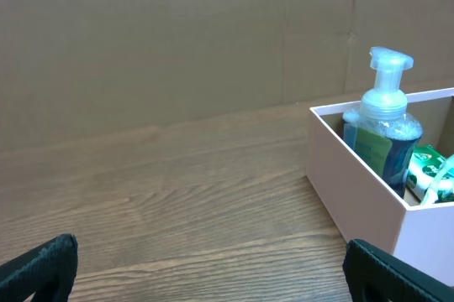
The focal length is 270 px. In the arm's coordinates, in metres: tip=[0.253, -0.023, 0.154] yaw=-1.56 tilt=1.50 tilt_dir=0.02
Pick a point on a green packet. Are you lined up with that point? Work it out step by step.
Green packet: pixel (427, 159)
Spot straight below the gripper: below the image
Offset right in the image ≈ 0.252 m
Offset up in the image ≈ 0.221 m
Image right, in the arm's axes = (cos(yaw), sin(yaw)) = (cos(-1.56), sin(-1.56)) = (0.011, -1.000)
Image up, in the arm's axes = (-sin(yaw), cos(yaw)) = (1.000, 0.011)
Move = offset right × image right + offset up × image up = 0.252 × (0.011, -1.000) + 0.221 × (1.000, 0.011) = (0.224, -0.250) m
New position = tip + move = (0.253, -0.023) + (0.224, -0.250) = (0.477, -0.273) m
Length of the move = √(0.224² + (-0.250)²) = 0.336 m
Lined up (within 0.02 m)? 0.336 ≥ 0.02, so no
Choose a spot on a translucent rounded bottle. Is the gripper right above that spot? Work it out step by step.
Translucent rounded bottle: pixel (382, 130)
Spot straight below the gripper: below the image
Offset right in the image ≈ 0.168 m
Offset up in the image ≈ 0.187 m
Image right, in the arm's axes = (cos(yaw), sin(yaw)) = (cos(-1.56), sin(-1.56)) = (0.011, -1.000)
Image up, in the arm's axes = (-sin(yaw), cos(yaw)) = (1.000, 0.011)
Move = offset right × image right + offset up × image up = 0.168 × (0.011, -1.000) + 0.187 × (1.000, 0.011) = (0.189, -0.166) m
New position = tip + move = (0.253, -0.023) + (0.189, -0.166) = (0.442, -0.189) m
Length of the move = √(0.189² + (-0.166)²) = 0.252 m
Lined up (within 0.02 m)? 0.252 ≥ 0.02, so no
